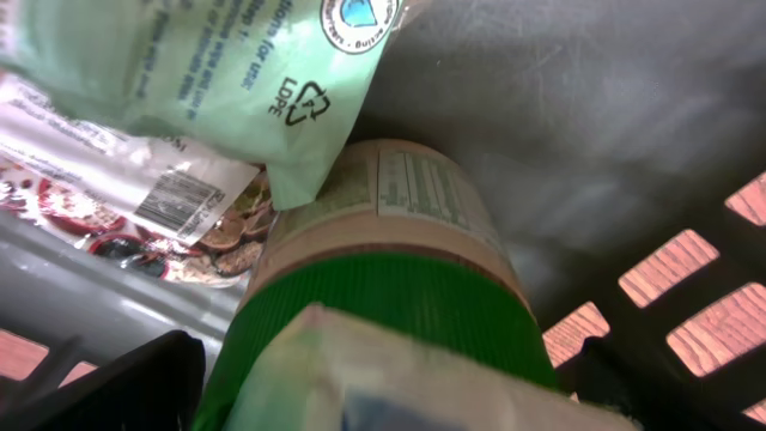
the teal packet near <237, 73> depth estimate (cm) = 6.4
left/right shift for the teal packet near <237, 73> (cm) = left: 2.3
